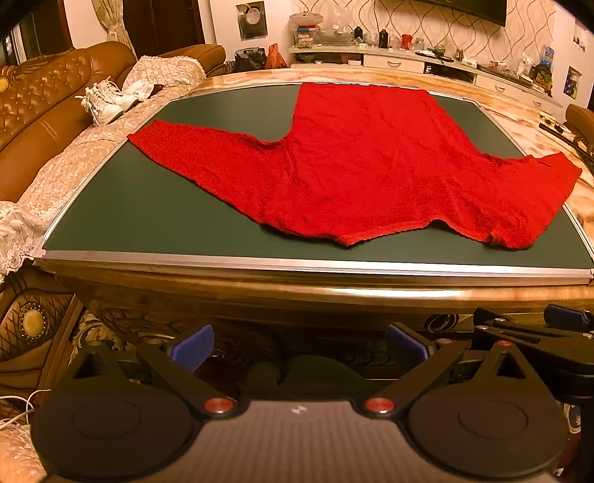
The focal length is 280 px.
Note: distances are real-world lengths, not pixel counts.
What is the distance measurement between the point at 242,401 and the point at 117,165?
56.9 cm

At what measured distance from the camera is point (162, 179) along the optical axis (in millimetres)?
390

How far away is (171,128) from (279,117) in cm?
24.3

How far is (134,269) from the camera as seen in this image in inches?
11.33

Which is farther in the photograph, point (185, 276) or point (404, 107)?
point (404, 107)

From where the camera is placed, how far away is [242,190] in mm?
348

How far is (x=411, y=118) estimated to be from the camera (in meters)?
0.48

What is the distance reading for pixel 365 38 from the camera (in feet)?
5.60

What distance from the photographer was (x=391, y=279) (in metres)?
0.26

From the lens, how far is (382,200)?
321mm

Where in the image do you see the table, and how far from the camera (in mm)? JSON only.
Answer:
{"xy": [297, 293], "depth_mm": 270}

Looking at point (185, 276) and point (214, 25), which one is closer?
point (185, 276)

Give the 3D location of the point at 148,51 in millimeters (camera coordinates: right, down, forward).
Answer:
(-1208, -1608, 1469)

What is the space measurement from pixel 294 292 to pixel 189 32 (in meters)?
2.32

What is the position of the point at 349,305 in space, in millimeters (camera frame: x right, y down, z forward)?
(47, 50, 267)

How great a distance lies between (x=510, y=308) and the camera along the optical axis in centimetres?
25.9

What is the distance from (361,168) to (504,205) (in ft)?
0.74

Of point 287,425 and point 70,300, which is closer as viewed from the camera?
point 287,425
